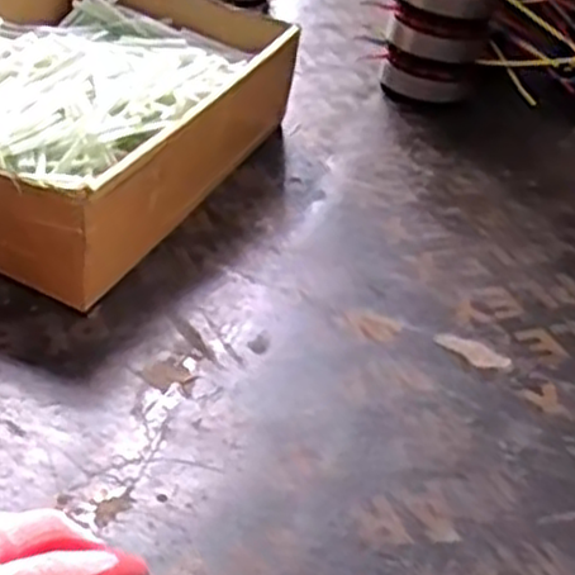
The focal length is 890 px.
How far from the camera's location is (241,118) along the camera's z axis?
0.662 metres

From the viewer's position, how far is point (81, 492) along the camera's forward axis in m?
0.448

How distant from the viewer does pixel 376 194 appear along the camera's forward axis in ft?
2.308

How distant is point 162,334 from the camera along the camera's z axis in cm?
55.2

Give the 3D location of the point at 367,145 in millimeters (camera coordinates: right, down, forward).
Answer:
(65, -120, 768)

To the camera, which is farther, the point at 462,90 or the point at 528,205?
the point at 462,90

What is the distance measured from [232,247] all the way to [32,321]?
154 mm

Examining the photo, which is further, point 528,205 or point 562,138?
point 562,138

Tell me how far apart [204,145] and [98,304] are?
0.137 m

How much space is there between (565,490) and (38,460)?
0.282 m

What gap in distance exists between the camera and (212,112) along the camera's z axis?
601 millimetres

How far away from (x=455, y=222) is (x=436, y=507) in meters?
0.272

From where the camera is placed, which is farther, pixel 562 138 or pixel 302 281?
pixel 562 138

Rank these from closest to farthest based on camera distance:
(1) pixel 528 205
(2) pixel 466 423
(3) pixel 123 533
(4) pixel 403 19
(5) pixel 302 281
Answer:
(3) pixel 123 533 < (2) pixel 466 423 < (5) pixel 302 281 < (1) pixel 528 205 < (4) pixel 403 19

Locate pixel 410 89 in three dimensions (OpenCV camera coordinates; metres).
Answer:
(0.108, -0.178, 0.827)

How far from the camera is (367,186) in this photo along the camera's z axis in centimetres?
71.1

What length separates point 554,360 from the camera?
585mm

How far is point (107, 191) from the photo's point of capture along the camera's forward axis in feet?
1.685

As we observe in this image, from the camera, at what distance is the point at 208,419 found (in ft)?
1.643

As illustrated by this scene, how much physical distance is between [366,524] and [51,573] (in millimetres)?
182

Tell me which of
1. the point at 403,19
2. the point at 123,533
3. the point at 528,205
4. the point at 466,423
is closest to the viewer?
the point at 123,533

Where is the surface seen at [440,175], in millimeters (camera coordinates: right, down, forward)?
(120, -90, 741)

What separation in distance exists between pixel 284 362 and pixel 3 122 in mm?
239
